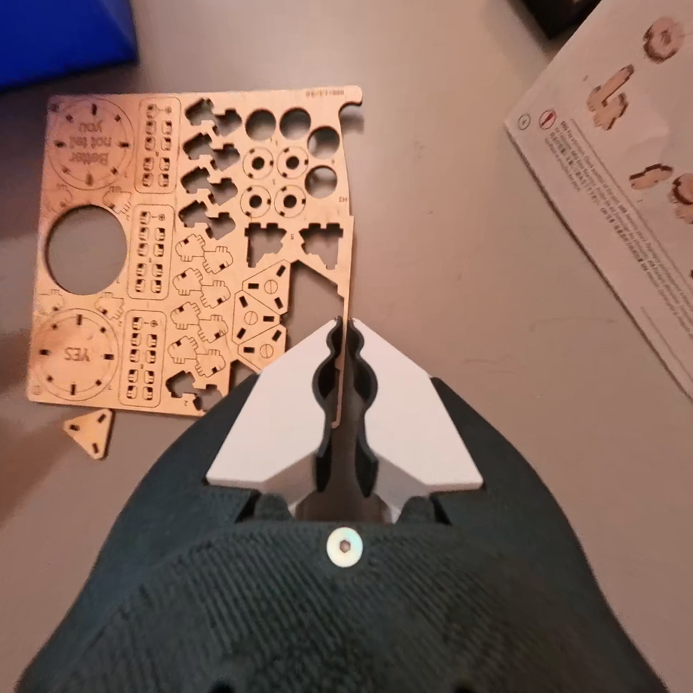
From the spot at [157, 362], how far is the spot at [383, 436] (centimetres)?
15.1 centimetres

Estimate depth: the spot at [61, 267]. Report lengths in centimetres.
17.5 centimetres

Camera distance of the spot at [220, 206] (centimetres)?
16.4 centimetres

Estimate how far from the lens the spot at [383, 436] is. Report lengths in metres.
0.074 metres

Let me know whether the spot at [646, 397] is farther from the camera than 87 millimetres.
yes

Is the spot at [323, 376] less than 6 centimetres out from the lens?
no

